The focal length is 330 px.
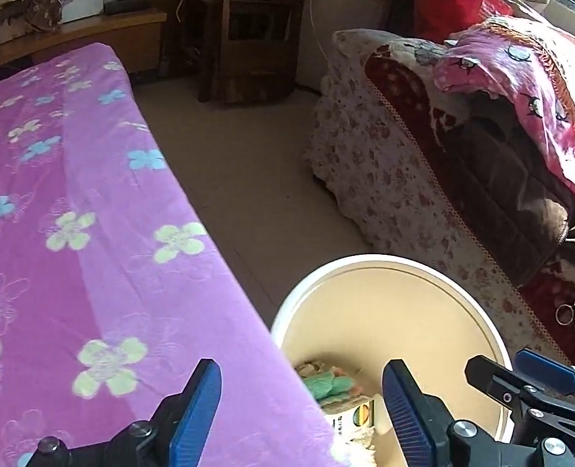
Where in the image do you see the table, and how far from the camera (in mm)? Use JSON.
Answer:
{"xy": [88, 290], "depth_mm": 166}

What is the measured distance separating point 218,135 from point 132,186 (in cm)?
95.9

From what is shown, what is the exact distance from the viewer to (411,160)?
0.626 metres

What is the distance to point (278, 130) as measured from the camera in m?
1.222

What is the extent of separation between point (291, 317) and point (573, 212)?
0.519 m

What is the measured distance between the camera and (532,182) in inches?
16.99

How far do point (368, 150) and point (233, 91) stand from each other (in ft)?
2.504

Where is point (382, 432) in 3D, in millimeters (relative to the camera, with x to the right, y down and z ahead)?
(138, 283, 392)

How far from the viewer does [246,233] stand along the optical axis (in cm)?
82.6

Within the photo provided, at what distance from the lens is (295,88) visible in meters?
1.523

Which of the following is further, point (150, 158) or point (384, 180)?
point (384, 180)

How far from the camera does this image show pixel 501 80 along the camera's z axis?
392 millimetres

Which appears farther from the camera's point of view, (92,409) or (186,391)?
(92,409)

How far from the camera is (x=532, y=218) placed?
409mm

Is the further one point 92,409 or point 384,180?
point 384,180

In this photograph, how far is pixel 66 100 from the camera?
1.083 feet

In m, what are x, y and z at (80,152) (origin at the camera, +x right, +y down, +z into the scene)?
(-0.191, -0.082, 0.255)
